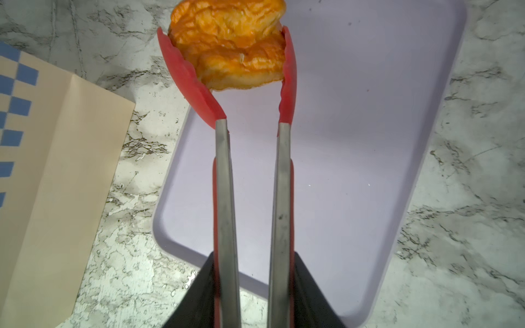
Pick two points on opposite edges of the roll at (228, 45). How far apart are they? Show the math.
Actual size ≈ 7.6 cm
Edges: (174, 45), (285, 45)
Apparent size = 285 − 174 = 111 px
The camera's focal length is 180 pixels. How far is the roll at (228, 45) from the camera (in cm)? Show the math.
Depth = focal length × actual size / apparent size = 180 × 7.6 / 111 = 12.3 cm
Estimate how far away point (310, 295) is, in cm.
6.6
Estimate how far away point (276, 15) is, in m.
0.127
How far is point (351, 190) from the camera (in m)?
0.216
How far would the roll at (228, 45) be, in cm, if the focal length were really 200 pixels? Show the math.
Depth = focal length × actual size / apparent size = 200 × 7.6 / 111 = 13.7 cm
